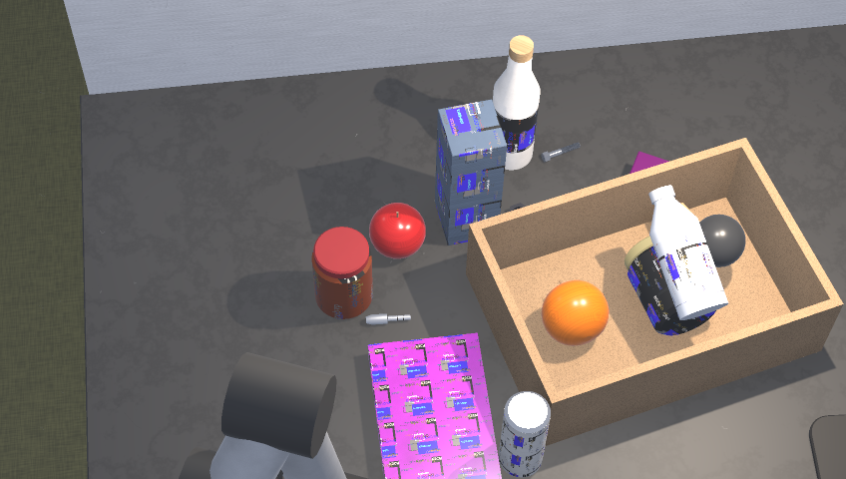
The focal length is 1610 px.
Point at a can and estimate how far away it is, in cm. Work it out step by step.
Pixel: (524, 433)
Endpoints: (502, 430), (545, 438)
Size in pixels = √((545 − 502)² + (438 − 430)²) = 44 px
Physical size ≈ 5.1 cm
Distance from the camera = focal length × physical size / size in pixels = 1610 × 5.1 / 44 = 186.6 cm
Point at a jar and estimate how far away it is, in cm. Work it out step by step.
Pixel: (342, 272)
Endpoints: (313, 273), (371, 271)
Size in pixels = √((371 − 313)² + (273 − 271)²) = 58 px
Physical size ≈ 7.1 cm
Distance from the camera = focal length × physical size / size in pixels = 1610 × 7.1 / 58 = 197.1 cm
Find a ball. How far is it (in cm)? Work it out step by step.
Pixel: (723, 239)
Endpoints: (717, 215), (734, 262)
Size in pixels = √((734 − 717)² + (262 − 215)²) = 50 px
Physical size ≈ 6.2 cm
Distance from the camera = focal length × physical size / size in pixels = 1610 × 6.2 / 50 = 199.6 cm
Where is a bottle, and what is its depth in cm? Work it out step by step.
Pixel: (518, 103)
Endpoints: (493, 100), (538, 104)
Size in pixels = √((538 − 493)² + (104 − 100)²) = 45 px
Physical size ≈ 5.7 cm
Distance from the camera = focal length × physical size / size in pixels = 1610 × 5.7 / 45 = 203.9 cm
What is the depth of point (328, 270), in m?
1.950
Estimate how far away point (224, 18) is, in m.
2.311
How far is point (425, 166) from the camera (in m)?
2.170
